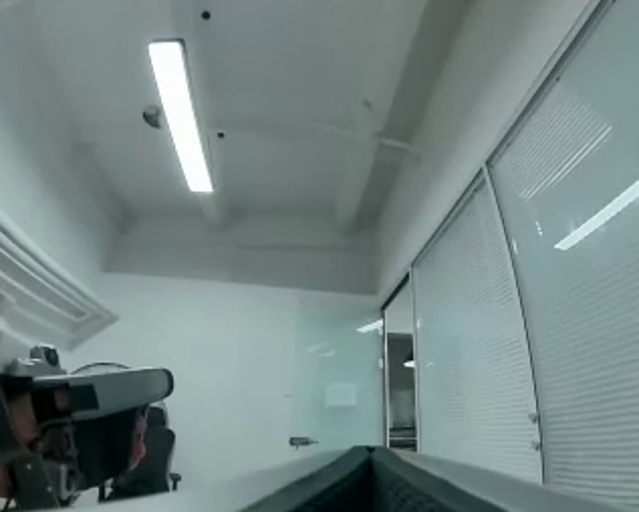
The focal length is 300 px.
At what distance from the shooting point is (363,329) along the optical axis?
2901mm

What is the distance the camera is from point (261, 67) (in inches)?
80.03

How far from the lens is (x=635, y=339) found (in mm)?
495

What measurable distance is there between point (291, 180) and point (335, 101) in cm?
96.7

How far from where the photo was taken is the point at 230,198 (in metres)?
3.295

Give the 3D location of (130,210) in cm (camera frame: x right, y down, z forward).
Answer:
(-225.2, -57.6, 343.9)

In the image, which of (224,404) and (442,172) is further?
(224,404)

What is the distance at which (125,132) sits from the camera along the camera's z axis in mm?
2473

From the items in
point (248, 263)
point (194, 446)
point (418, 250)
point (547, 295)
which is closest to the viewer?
point (547, 295)

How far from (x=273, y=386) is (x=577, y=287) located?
248.9 centimetres

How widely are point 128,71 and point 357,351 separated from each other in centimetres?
302.3

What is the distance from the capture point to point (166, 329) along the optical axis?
2845 millimetres

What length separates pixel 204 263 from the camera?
3221 mm

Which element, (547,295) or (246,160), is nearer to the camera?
(547,295)

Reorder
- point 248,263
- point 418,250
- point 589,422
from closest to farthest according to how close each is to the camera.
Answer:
point 589,422
point 418,250
point 248,263

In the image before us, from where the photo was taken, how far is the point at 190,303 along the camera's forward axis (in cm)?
298.9

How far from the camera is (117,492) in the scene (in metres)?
1.887

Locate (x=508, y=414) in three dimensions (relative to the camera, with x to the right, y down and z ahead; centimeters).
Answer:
(73.0, 61.0, 93.3)

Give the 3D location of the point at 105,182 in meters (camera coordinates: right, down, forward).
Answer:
(-2.280, -0.823, 2.997)

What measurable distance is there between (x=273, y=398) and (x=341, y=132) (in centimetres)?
231.6

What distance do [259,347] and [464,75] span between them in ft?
8.826

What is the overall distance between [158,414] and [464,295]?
8.839 ft

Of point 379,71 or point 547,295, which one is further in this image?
point 379,71
